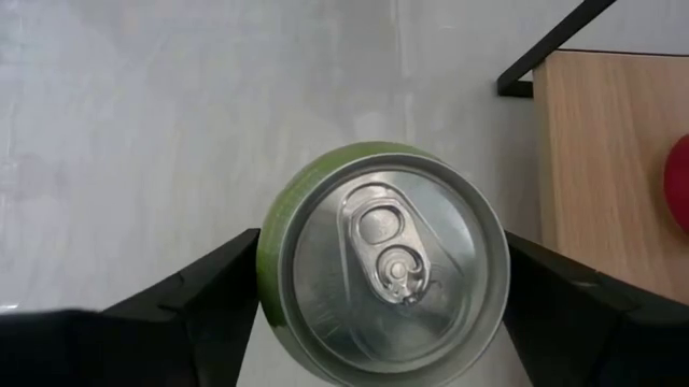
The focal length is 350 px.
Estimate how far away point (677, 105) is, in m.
0.180
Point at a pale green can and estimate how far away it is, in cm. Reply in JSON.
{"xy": [382, 263], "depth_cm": 8.5}
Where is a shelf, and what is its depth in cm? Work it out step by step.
Position in the image: (614, 172)
Endpoints: (540, 177), (662, 177)
Apparent span = 662 − 540 = 122 px
Actual span ≈ 6.1 cm
Depth = focal length × actual span / apparent span = 350 × 6.1 / 122 = 17.5 cm
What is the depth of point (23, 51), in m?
0.205
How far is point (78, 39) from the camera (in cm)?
20.9
